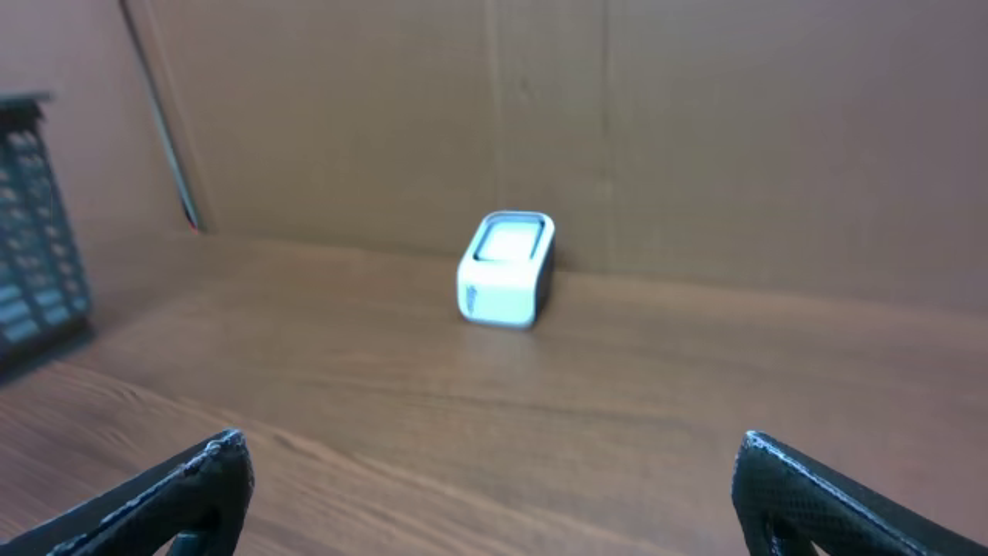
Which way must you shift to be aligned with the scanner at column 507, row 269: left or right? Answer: right
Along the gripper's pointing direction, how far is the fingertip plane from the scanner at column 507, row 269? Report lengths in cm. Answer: 42.0
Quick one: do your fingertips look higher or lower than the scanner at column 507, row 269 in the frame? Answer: lower
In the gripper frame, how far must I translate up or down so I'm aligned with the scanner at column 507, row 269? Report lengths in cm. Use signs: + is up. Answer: -14.6
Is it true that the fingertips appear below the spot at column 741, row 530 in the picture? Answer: no
